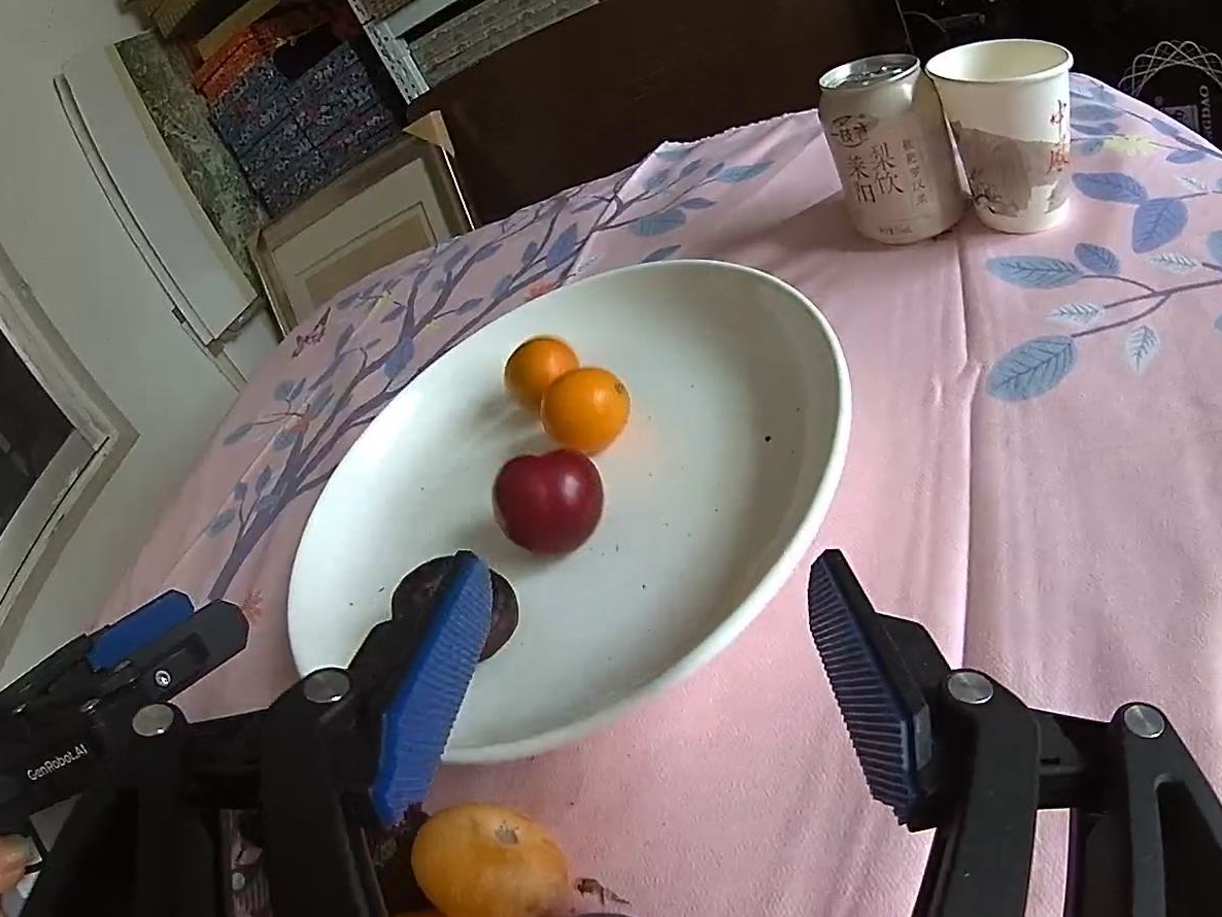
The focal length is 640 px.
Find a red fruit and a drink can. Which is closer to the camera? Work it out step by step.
Red fruit: pixel (547, 501), depth ≈ 22.1 cm
Drink can: pixel (880, 110), depth ≈ 26.2 cm
Compare the depths: 22.1 < 26.2
Closer: red fruit
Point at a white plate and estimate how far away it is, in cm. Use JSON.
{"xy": [719, 478], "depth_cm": 23.5}
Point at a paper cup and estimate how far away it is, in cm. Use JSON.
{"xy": [1006, 92], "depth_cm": 21.7}
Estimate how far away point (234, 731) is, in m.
0.065
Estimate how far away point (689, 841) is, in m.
0.145
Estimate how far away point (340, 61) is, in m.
1.133
